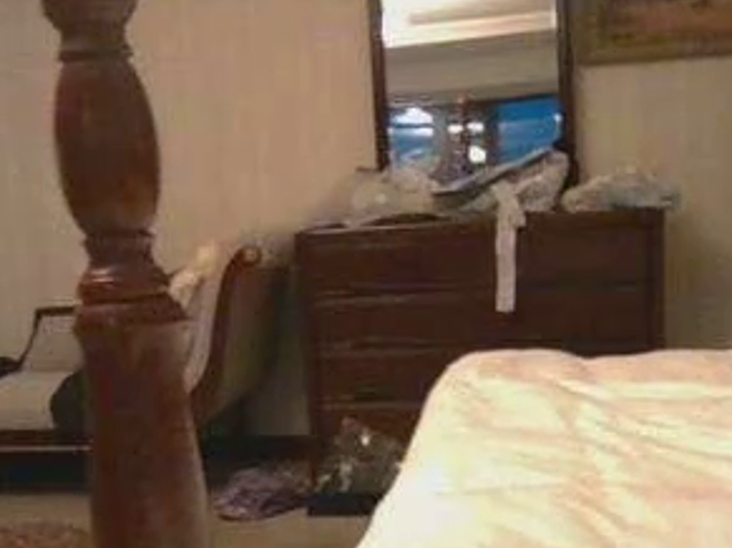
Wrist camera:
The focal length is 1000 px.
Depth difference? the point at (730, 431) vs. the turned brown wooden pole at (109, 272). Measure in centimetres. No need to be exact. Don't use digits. forty centimetres
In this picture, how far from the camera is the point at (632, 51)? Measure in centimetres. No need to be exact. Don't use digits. three hundred seventy centimetres
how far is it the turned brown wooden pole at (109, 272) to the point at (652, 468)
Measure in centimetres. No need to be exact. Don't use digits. fifty-seven centimetres
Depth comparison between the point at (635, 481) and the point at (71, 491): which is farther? the point at (71, 491)
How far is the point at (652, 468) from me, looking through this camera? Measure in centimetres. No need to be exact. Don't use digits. ninety-nine centimetres
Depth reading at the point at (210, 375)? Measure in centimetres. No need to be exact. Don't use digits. three hundred eighteen centimetres
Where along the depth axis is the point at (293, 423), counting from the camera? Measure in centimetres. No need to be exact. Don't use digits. three hundred ninety-two centimetres
